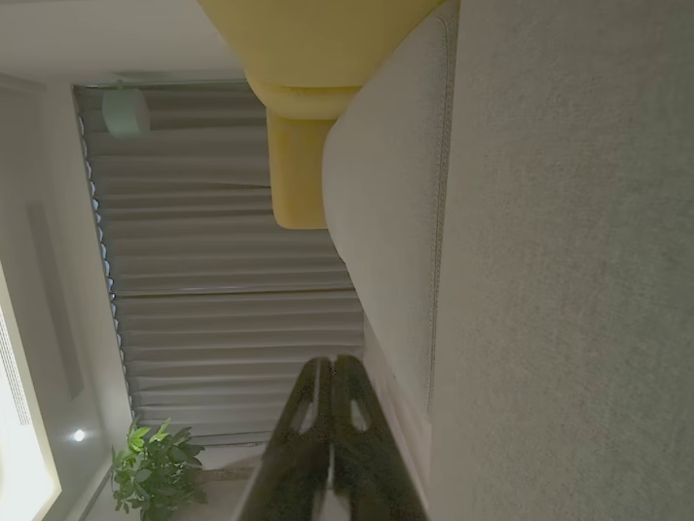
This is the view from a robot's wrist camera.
The photo places the spot at column 3, row 393 at a depth of 272 centimeters.
The distance of the spot at column 392, row 190 from the spot at column 3, row 393 is about 309 centimeters.
The distance separating the spot at column 140, row 18 and the spot at column 157, row 141 is roughly 184 centimeters.
The spot at column 98, row 178 lies at a distance from the spot at column 640, row 42 of about 407 centimeters.
The spot at column 140, row 18 is at a depth of 192 centimeters.
